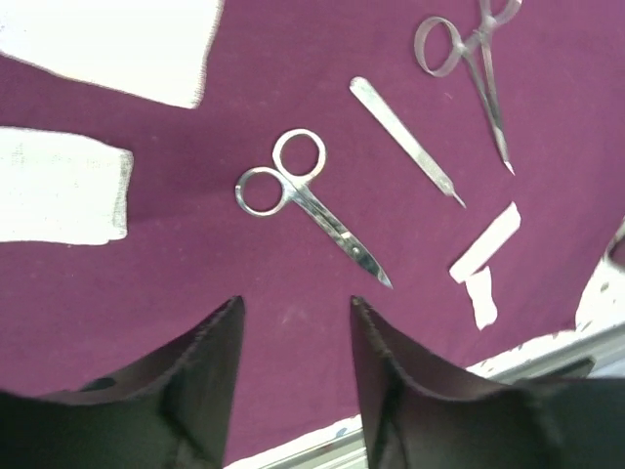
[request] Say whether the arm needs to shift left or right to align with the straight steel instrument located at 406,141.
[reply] right
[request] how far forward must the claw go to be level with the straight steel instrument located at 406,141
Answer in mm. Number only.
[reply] 101
